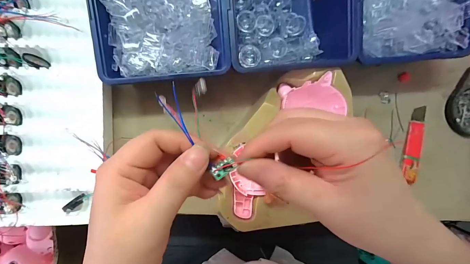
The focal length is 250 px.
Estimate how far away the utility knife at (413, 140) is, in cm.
33.9
